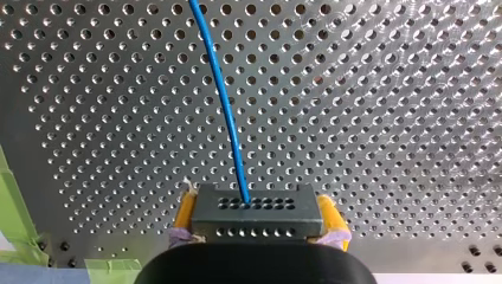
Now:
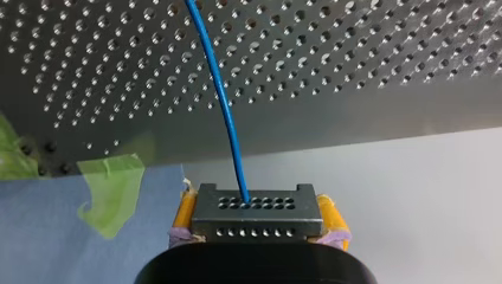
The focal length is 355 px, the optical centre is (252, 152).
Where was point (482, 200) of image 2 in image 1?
out of view
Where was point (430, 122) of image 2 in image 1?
[377, 264]
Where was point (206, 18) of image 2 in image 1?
[220, 178]
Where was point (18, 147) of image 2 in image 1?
[36, 244]
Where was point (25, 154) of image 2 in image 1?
[40, 249]
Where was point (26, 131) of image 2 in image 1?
[47, 232]
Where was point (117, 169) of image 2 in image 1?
[118, 269]
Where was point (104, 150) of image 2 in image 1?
[111, 254]
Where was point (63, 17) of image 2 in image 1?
[107, 161]
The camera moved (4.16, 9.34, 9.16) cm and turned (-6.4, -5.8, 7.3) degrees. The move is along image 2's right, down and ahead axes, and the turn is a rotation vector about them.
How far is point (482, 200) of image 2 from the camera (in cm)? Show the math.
In image 1: out of view, so can't triangulate
Estimated depth ≈ 42.6 cm
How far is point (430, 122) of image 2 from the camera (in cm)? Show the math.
In image 1: (377, 264)
Lens distortion: small
Corrected for the turn = (377, 264) rotated by (6.4, 5.8, -7.3) degrees = (426, 206)
Shift in y = 206 − 122 = 84 px
Pixels from centre = 206 − 152 = 54 px
Depth = (focal length × move down − pixels from centre × move ahead) ÷ shift = (355 × 9.34 − 54 × 9.16) ÷ 84 = (3315.7 − 494.64) ÷ 84 = 2821.06 ÷ 84 = 33.6 cm
